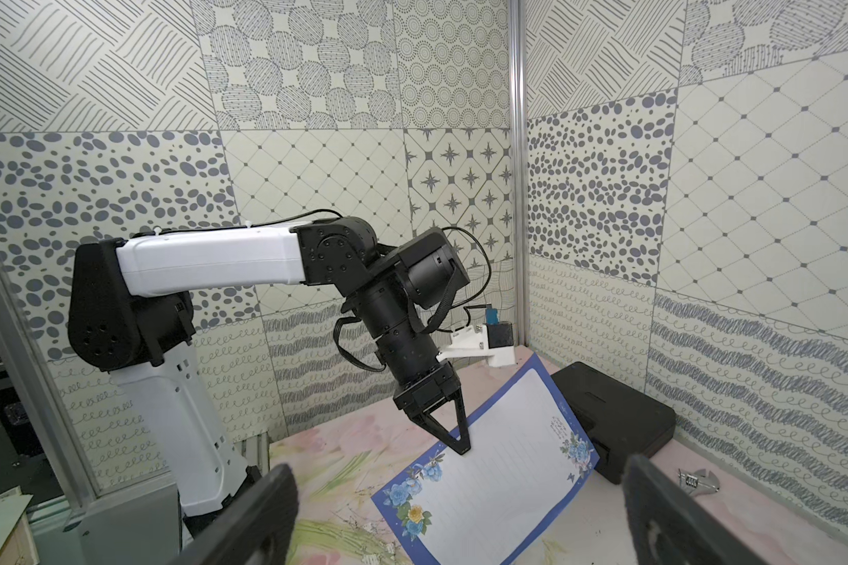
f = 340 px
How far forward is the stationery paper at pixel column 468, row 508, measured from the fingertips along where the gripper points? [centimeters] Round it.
The stationery paper at pixel column 468, row 508 is 18 cm ahead.

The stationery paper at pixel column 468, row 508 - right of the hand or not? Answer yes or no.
Yes

